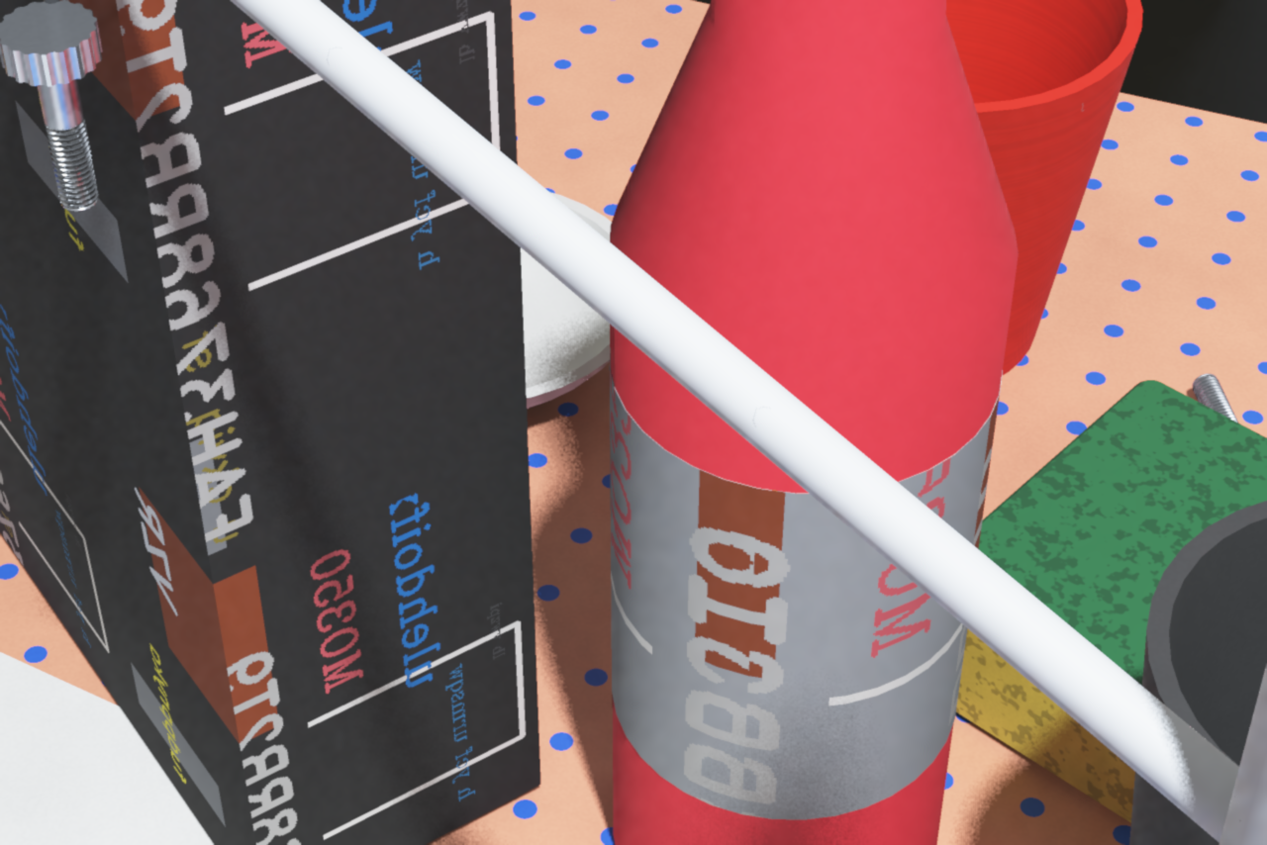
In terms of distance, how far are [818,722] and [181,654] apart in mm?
108

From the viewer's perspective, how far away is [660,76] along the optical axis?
2.071 feet

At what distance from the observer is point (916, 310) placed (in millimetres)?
336

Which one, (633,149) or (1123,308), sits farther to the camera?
(633,149)

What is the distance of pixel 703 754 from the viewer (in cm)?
39.8

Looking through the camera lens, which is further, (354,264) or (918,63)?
(354,264)

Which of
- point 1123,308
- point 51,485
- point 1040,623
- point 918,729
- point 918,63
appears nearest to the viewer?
point 1040,623

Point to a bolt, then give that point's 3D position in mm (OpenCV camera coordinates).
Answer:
(55, 65), at (-69, -43, 291)

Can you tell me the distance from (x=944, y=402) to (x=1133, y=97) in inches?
11.80

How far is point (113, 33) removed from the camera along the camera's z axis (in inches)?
12.17

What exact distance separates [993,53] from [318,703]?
0.764 ft

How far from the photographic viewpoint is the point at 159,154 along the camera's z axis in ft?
1.052

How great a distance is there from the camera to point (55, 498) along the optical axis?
1.464 ft

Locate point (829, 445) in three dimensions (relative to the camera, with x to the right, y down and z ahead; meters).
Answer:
(0.018, 0.002, 0.226)

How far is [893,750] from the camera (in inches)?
15.67

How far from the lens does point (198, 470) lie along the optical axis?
0.358 metres

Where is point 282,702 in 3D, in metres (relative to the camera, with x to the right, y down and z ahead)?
(-0.057, 0.046, 0.400)

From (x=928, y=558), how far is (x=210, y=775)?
0.235 metres
